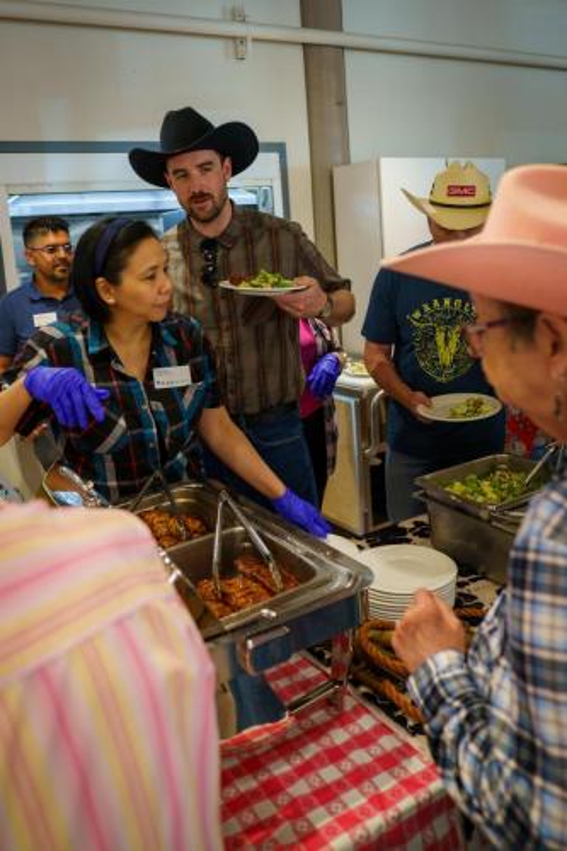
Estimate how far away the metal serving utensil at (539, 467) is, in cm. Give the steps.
Opposite edges: (557, 443), (524, 482)
Physical size ≈ 12.2 cm
Size in the image = √((557 − 524)² + (482 − 443)²) = 51 px
Focal length ≈ 700 px
Depth = focal length × physical size / size in the image = 700 × 12.2 / 51 = 167.5 cm
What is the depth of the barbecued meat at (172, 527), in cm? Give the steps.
Opposite edges: (139, 513), (206, 533)
Physical size ≈ 15.8 cm
Size in the image = √((206 − 139)² + (533 − 513)²) = 70 px
Depth = focal length × physical size / size in the image = 700 × 15.8 / 70 = 158.0 cm
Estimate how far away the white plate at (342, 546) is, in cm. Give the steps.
Opposite edges: (326, 537), (360, 553)
Physical size ≈ 8.0 cm
Size in the image = √((360 − 326)² + (553 − 537)²) = 38 px
Depth = focal length × physical size / size in the image = 700 × 8.0 / 38 = 147.4 cm
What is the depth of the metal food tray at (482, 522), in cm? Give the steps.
Opposite edges: (520, 455), (470, 571)
Physical size ≈ 28.2 cm
Size in the image = √((520 − 470)² + (571 − 455)²) = 126 px
Depth = focal length × physical size / size in the image = 700 × 28.2 / 126 = 156.7 cm
